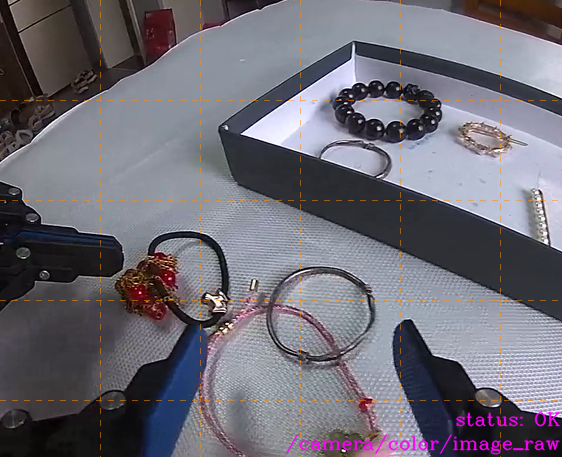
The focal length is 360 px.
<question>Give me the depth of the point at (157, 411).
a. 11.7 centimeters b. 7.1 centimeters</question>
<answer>b</answer>
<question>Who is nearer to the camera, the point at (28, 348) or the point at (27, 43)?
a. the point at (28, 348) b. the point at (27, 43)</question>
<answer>a</answer>
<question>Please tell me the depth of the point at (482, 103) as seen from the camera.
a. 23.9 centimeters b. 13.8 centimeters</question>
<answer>a</answer>
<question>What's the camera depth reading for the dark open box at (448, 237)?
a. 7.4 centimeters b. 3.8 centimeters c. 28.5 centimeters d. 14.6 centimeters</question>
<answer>d</answer>
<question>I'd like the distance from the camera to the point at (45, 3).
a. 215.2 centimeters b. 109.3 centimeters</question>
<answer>a</answer>
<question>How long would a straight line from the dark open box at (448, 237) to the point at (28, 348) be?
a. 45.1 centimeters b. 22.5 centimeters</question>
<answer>b</answer>
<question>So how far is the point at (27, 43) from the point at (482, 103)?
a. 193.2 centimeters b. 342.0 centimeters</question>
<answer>b</answer>
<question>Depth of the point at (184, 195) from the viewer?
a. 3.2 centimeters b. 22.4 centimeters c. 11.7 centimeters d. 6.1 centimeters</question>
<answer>b</answer>
